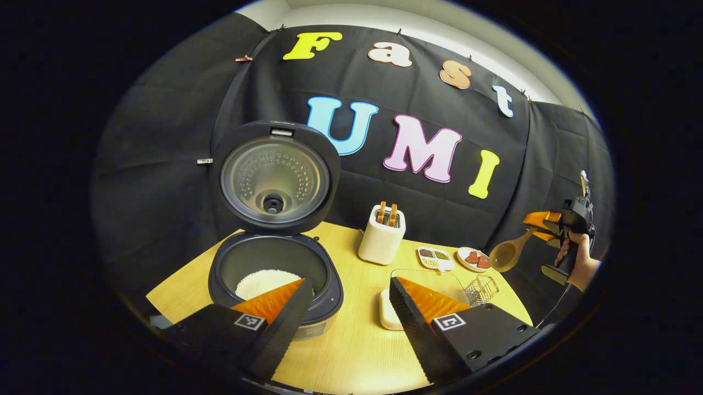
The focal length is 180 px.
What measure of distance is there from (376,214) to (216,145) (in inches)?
34.48

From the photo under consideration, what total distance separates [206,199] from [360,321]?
3.006 ft

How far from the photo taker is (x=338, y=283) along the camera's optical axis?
0.265 meters

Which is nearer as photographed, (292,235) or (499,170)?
(292,235)

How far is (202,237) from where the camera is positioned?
2.187 ft

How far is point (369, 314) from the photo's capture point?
0.336 meters

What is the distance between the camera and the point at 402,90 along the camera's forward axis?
0.650 meters

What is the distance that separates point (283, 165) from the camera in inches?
11.03

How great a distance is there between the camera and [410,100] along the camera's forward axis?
663mm

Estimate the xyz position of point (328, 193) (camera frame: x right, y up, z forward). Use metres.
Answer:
(-0.042, 0.014, 0.333)

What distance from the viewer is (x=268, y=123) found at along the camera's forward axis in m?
0.211

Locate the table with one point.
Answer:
[351,340]

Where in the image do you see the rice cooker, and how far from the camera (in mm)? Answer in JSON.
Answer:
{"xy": [274, 263], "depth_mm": 347}

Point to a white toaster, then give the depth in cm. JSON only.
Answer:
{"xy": [381, 241], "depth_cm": 51.8}

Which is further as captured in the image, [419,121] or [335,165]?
[419,121]

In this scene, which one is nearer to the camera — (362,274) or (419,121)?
(362,274)

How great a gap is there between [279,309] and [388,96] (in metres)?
0.881

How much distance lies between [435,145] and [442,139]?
0.055m

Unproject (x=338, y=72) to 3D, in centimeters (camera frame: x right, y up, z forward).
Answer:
(-5.8, 70.9, 63.5)

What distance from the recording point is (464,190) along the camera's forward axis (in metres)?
0.753
